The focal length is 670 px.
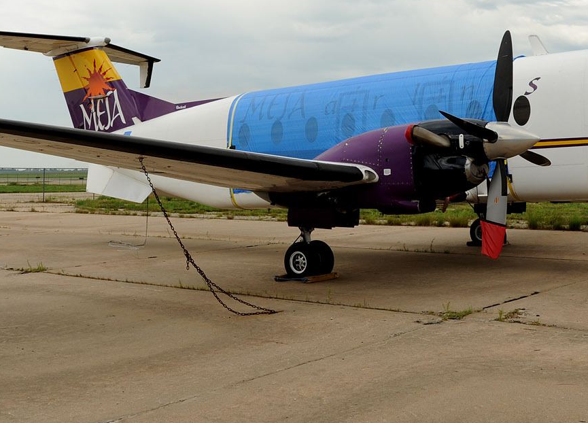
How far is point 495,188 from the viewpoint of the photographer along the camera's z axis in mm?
9478

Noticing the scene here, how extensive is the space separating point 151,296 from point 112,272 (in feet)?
8.99

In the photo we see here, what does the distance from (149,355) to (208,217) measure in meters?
23.0

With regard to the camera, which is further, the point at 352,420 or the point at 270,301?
the point at 270,301

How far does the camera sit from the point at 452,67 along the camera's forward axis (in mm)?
11924

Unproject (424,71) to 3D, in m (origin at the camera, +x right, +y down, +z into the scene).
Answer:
(2.46, -2.62, 12.23)

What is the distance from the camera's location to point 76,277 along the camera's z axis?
468 inches

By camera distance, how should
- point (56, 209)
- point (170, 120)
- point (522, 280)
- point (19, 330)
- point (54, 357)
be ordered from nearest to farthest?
point (54, 357) → point (19, 330) → point (522, 280) → point (170, 120) → point (56, 209)

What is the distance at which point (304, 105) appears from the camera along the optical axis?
44.6 ft

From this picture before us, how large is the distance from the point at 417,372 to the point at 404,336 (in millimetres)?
1288

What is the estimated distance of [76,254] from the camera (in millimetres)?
15203

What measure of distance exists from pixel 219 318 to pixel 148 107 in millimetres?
9643

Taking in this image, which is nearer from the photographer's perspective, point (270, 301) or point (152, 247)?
point (270, 301)

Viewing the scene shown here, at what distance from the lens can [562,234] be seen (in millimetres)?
16832

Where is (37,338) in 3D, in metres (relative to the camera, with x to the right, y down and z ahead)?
(-2.66, 1.30, 7.66)

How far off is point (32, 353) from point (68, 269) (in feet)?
19.9

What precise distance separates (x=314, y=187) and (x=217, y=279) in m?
2.47

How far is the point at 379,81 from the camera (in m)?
12.7

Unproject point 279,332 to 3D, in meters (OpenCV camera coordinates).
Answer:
(-0.12, 1.27, 7.42)

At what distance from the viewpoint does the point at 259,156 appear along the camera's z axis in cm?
887

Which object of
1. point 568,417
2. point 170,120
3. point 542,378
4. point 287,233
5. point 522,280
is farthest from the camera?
point 287,233

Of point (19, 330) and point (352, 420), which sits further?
point (19, 330)

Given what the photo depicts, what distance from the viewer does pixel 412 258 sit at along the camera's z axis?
1315cm
